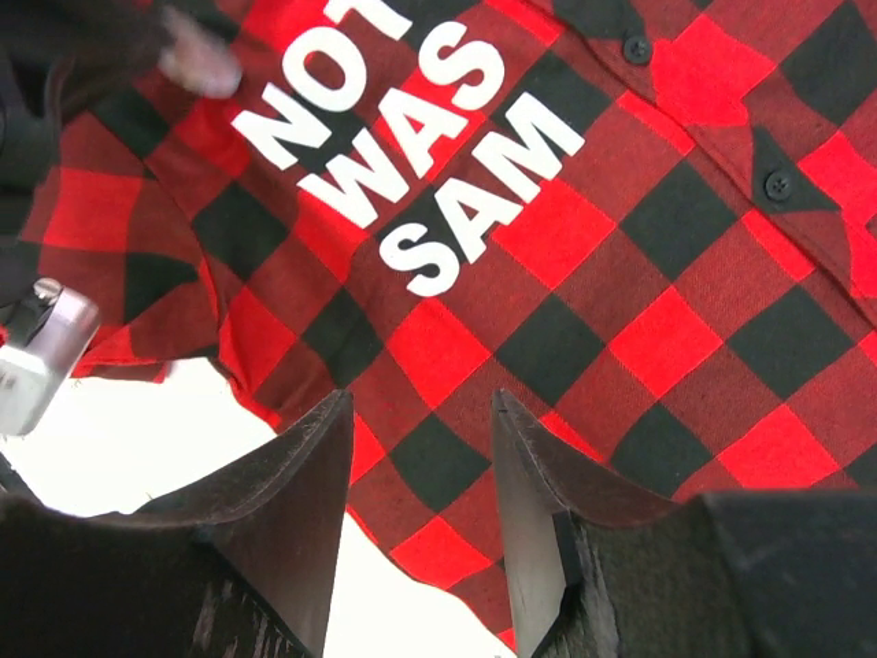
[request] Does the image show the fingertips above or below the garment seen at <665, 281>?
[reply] below
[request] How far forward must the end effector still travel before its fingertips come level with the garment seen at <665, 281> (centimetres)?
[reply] 8.8
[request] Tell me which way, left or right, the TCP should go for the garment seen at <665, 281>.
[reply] right
